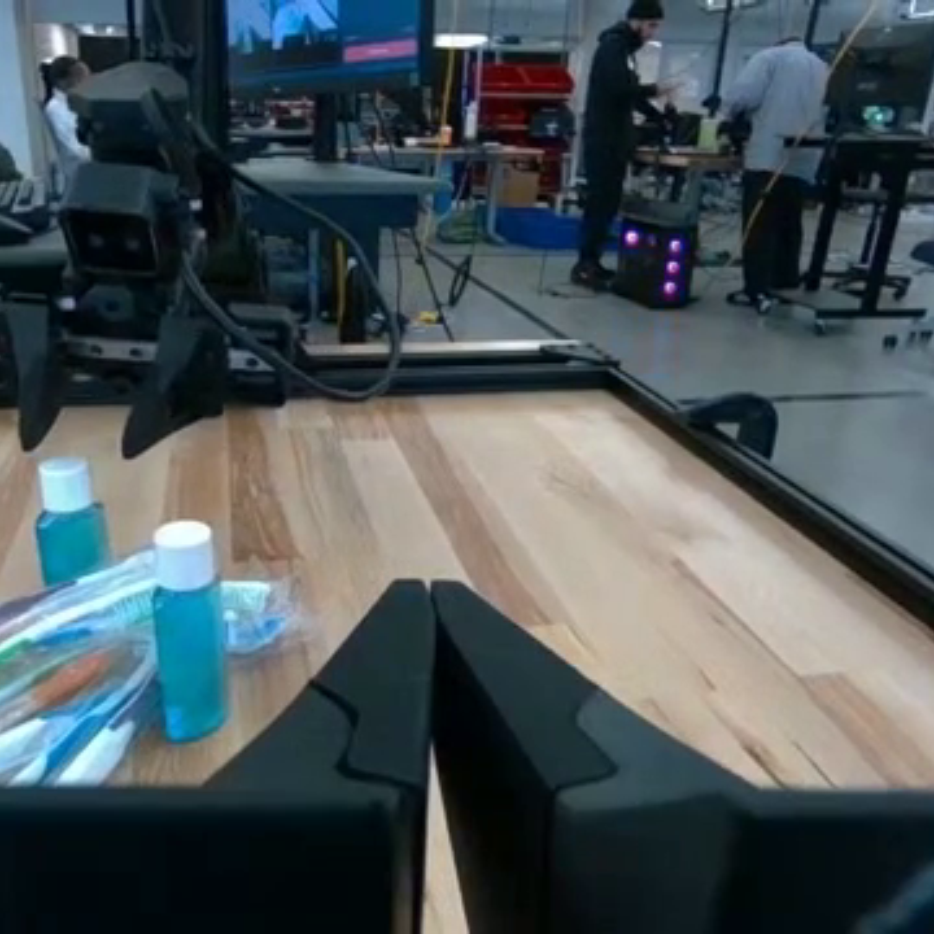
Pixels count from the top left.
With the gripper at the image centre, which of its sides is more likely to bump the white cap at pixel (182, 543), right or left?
left
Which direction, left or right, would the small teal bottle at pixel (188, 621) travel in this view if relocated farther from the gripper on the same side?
left
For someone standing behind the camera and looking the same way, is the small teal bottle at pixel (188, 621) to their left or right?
left
